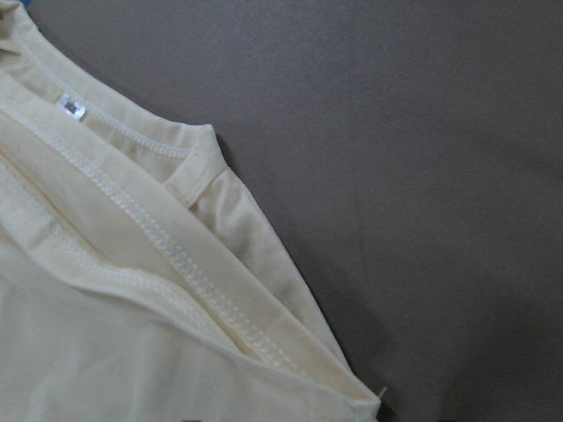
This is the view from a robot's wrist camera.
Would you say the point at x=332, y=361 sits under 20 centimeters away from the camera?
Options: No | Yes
Yes
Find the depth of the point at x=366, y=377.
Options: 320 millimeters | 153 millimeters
153 millimeters
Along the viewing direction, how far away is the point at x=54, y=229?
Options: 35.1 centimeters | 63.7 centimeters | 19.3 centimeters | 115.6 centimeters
19.3 centimeters
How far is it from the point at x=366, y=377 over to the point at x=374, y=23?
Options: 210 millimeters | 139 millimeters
139 millimeters
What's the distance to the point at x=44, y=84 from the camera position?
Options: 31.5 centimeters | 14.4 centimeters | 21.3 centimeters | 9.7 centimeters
21.3 centimeters
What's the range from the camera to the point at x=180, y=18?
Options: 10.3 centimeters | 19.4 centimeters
19.4 centimeters
